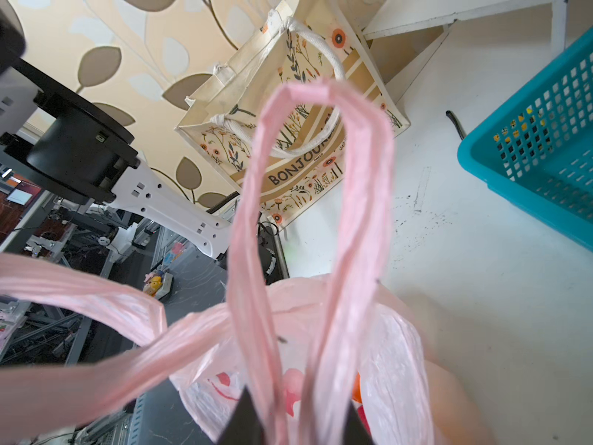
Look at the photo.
the spot at [584, 204] depth estimate (centimeters) = 28
the spot at [444, 167] depth estimate (centimeters) = 42
the spot at [193, 286] depth estimate (centimeters) = 72
the spot at [135, 69] depth estimate (centimeters) = 54
the spot at [520, 69] depth estimate (centimeters) = 41
